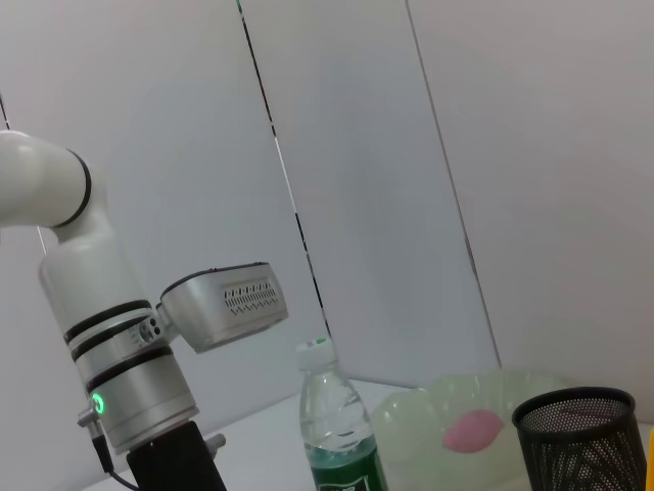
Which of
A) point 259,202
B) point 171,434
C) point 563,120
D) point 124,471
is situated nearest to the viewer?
point 171,434

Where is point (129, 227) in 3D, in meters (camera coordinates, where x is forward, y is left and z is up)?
(0.956, 0.315, 0.030)

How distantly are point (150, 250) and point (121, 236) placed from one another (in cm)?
4.8

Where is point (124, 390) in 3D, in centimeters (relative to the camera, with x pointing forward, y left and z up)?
(42.3, 14.2, -9.7)

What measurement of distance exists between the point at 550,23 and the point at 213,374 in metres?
0.715

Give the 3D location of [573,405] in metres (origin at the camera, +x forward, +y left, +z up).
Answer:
(0.476, -0.183, -0.121)

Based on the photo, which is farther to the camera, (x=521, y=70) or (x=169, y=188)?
(x=169, y=188)

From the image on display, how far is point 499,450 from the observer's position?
1.776 feet

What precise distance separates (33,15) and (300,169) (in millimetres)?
454

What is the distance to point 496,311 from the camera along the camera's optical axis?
74.2 cm

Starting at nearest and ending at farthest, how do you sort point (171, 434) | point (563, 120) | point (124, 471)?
1. point (171, 434)
2. point (563, 120)
3. point (124, 471)

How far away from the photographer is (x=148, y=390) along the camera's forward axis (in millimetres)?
427

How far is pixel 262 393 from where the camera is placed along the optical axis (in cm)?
104.4

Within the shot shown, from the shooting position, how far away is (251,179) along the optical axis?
1.052 metres

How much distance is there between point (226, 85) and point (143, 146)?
17.6 centimetres

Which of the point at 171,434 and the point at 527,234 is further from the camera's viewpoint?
the point at 527,234

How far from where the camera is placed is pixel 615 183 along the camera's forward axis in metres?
0.572

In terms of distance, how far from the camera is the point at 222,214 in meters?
1.025

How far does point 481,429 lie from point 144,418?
0.330m

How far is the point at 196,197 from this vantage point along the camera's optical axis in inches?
39.59

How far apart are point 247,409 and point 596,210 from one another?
661 millimetres

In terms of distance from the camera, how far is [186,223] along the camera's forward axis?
0.996 meters

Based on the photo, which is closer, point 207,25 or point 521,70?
point 521,70
